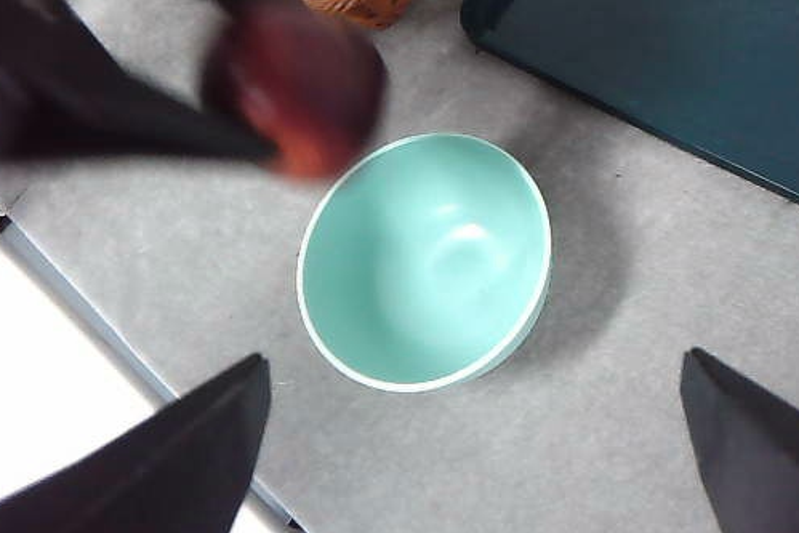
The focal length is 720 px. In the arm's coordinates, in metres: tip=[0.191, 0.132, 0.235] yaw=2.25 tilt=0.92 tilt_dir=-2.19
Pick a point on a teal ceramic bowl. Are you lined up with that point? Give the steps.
Teal ceramic bowl: at (425, 255)
Going straight down, the gripper lands at: (647, 506)
Error right in the picture ≈ -0.099 m
Error up in the picture ≈ 0.122 m
Picture right, in the arm's axes = (cos(yaw), sin(yaw)) = (cos(2.25), sin(2.25)) = (-0.628, 0.778)
Picture up, in the arm's axes = (-sin(yaw), cos(yaw)) = (-0.778, -0.628)
Move = error right × picture right + error up × picture up = -0.099 × (-0.628, 0.778) + 0.122 × (-0.778, -0.628) = (-0.033, -0.154) m
New position = tip + move = (0.191, 0.132) + (-0.033, -0.154) = (0.158, -0.022) m
Length of the move = √((-0.033)² + (-0.154)²) = 0.157 m
Lined up (within 0.02 m)? 0.157 ≥ 0.02, so no
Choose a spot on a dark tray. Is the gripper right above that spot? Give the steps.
Dark tray: at (777, 26)
Going straight down, the gripper lands at: (647, 506)
Error right in the picture ≈ 0.091 m
Error up in the picture ≈ 0.223 m
Picture right, in the arm's axes = (cos(yaw), sin(yaw)) = (cos(2.25), sin(2.25)) = (-0.628, 0.778)
Picture up, in the arm's axes = (-sin(yaw), cos(yaw)) = (-0.778, -0.628)
Move = error right × picture right + error up × picture up = 0.091 × (-0.628, 0.778) + 0.223 × (-0.778, -0.628) = (-0.231, -0.069) m
New position = tip + move = (0.191, 0.132) + (-0.231, -0.069) = (-0.040, 0.063) m
Length of the move = √((-0.231)² + (-0.069)²) = 0.241 m
Lined up (within 0.02 m)? 0.241 ≥ 0.02, so no
